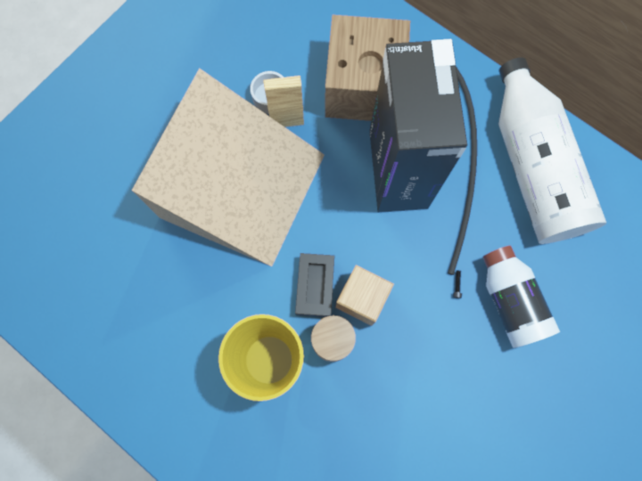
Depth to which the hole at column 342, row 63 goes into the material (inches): 0.5
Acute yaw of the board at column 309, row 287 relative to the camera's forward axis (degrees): 4
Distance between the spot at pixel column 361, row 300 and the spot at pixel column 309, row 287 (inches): 2.5
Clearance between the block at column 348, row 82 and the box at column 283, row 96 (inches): 1.0
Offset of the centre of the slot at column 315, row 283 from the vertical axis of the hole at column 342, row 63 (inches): 8.7
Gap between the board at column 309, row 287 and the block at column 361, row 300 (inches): 0.2
